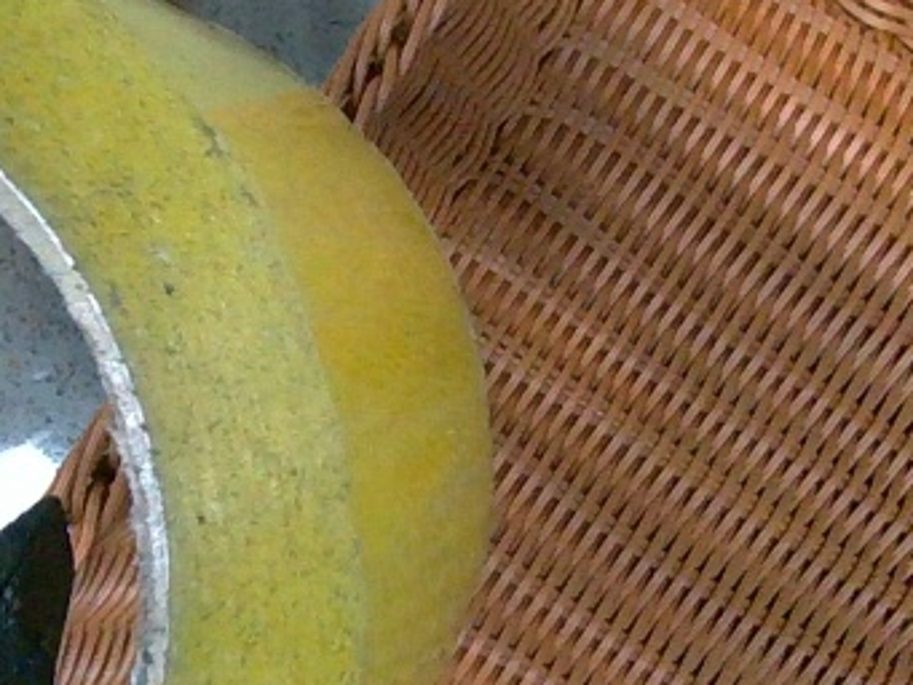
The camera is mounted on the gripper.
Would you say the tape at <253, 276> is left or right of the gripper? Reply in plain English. To line up with the tape at <253, 276>, the gripper must shift left.
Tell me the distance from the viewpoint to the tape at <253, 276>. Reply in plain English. Along the camera's viewing axis, the tape at <253, 276> is 8.8 centimetres out.
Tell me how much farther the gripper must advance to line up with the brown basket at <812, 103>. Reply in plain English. The axial distance from the jaws to the brown basket at <812, 103> is 20.4 centimetres.
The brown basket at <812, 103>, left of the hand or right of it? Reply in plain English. Relative to my fingers, the brown basket at <812, 103> is on my right.
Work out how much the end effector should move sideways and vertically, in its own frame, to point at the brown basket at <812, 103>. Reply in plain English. The in-plane displacement from the gripper axis to the brown basket at <812, 103> amounts to 10.3 centimetres right and 3.3 centimetres down.
